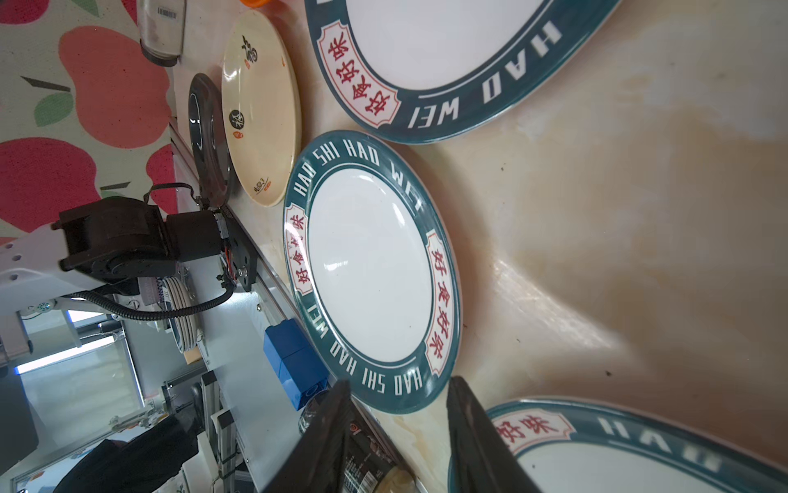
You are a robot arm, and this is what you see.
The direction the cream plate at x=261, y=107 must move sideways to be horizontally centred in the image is right.
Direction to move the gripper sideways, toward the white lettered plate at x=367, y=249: left.
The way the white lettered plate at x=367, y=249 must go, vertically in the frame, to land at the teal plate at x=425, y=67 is up.
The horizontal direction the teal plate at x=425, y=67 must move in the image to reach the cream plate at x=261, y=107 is left.
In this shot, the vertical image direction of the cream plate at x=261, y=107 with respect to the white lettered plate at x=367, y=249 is up.
